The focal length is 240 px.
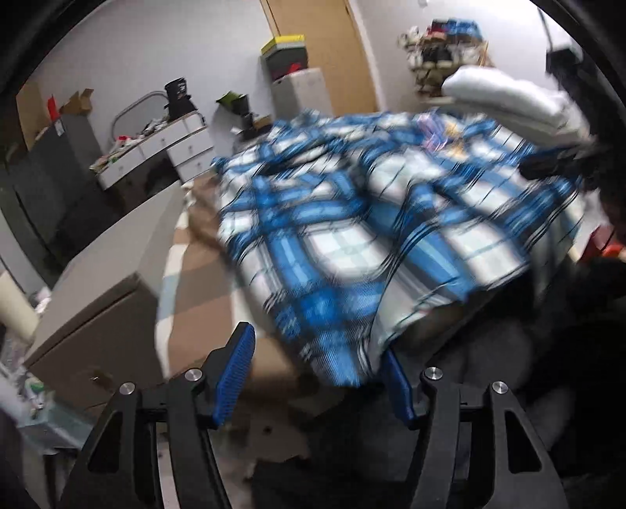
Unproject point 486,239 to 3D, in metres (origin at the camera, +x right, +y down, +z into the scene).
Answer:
(0.089, -0.013, 0.101)

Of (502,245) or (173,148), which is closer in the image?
(502,245)

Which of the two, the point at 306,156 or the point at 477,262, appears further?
the point at 306,156

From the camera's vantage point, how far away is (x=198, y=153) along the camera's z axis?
3.947ft

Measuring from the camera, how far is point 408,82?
127.4cm

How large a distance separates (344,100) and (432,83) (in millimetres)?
769

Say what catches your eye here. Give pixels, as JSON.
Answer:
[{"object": "bed", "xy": [199, 296]}]

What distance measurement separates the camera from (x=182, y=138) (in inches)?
44.32

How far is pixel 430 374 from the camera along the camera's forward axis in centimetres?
7.1

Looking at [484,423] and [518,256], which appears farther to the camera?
[518,256]

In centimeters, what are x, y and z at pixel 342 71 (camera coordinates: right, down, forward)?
(22.4, -146.8, 139.6)

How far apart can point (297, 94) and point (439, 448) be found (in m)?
1.544

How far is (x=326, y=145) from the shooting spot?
0.309 m

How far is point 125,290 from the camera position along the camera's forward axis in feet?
0.534

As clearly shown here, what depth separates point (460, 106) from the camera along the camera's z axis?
1.263 feet

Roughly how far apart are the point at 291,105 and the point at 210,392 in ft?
5.234

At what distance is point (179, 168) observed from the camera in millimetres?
1208
